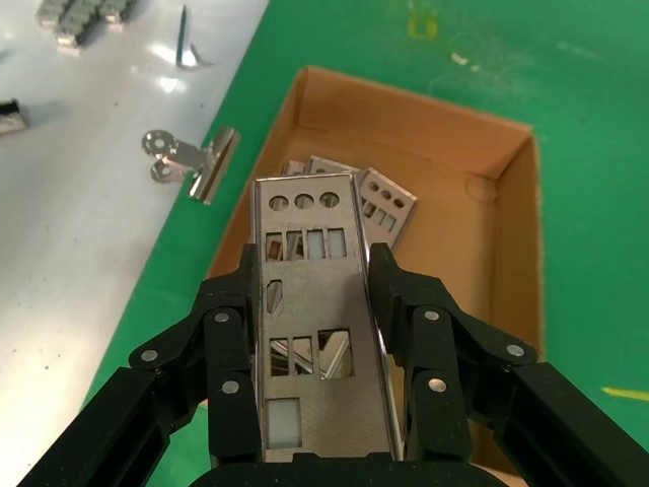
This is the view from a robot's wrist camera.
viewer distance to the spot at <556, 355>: 0.32 m
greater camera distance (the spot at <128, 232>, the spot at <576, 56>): the spot at <576, 56>
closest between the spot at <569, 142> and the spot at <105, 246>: the spot at <105, 246>
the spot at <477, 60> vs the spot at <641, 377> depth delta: 0.18 m
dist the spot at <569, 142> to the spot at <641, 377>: 0.22 m
